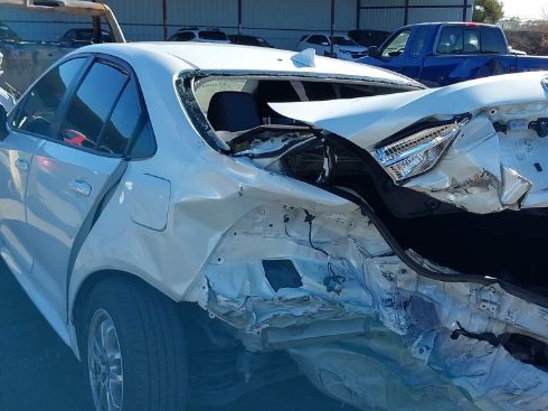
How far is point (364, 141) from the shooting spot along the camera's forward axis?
256 centimetres

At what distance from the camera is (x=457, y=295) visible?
2.60 m

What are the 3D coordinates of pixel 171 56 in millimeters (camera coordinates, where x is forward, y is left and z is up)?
(3493, 491, 717)

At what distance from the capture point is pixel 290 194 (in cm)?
258

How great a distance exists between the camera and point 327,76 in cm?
374

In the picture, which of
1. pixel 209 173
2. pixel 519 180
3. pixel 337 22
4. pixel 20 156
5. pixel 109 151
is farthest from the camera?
pixel 337 22

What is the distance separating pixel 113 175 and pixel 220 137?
0.50 meters

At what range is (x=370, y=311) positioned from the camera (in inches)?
103

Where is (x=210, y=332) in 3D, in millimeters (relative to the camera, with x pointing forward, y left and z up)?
(2959, 260, -524)

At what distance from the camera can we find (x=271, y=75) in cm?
354

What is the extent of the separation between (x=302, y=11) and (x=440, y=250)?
1266 inches

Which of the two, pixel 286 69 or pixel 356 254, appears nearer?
pixel 356 254

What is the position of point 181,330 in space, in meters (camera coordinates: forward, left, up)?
(2.93, 0.38, -0.51)

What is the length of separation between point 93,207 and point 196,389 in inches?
37.1

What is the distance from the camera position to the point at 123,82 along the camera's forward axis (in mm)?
3558

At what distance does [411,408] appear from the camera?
274 cm

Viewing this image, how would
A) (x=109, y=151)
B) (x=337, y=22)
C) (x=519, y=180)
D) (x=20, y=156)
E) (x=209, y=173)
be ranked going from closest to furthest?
(x=519, y=180) < (x=209, y=173) < (x=109, y=151) < (x=20, y=156) < (x=337, y=22)

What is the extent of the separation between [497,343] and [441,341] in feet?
0.70

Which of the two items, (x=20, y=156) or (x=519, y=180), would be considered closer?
(x=519, y=180)

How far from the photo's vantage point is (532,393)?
2522 mm

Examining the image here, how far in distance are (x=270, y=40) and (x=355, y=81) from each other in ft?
98.9

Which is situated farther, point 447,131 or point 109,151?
point 109,151

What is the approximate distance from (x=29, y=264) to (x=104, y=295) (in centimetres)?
134
